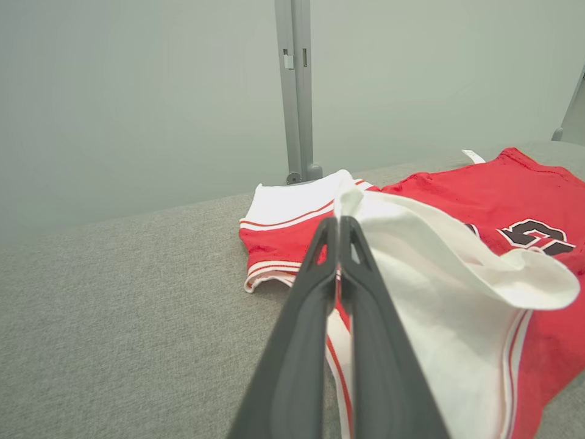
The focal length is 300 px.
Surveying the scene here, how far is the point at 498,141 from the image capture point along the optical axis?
89.5 centimetres

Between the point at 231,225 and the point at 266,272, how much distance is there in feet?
0.343

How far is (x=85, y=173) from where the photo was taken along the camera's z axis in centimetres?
60.9

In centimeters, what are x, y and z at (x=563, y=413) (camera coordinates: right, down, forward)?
(15.2, 11.1, 14.6)

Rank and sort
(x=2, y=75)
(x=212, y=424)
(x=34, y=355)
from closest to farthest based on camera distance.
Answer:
(x=212, y=424), (x=34, y=355), (x=2, y=75)

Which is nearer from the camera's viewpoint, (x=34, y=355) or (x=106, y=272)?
(x=34, y=355)

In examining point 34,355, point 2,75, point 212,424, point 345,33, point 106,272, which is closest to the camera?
point 212,424

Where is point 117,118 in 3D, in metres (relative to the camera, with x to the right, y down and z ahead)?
(-0.321, -0.187, 0.574)

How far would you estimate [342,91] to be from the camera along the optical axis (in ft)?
2.217

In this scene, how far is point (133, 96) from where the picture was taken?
562 millimetres

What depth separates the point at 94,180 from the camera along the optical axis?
2.034 feet

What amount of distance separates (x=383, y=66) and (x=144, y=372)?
727 millimetres

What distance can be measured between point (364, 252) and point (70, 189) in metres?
0.700

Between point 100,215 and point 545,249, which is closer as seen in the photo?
point 545,249

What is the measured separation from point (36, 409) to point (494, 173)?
0.492m

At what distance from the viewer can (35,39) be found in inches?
18.94

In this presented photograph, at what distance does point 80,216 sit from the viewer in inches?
25.55

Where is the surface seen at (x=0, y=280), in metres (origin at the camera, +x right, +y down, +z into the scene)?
(-0.256, 0.054, 0.280)

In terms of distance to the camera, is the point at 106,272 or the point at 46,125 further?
the point at 46,125

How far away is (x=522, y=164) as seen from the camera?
388 millimetres

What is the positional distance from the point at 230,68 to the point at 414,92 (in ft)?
1.510

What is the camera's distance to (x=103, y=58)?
0.520 meters

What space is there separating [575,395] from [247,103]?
0.640 meters
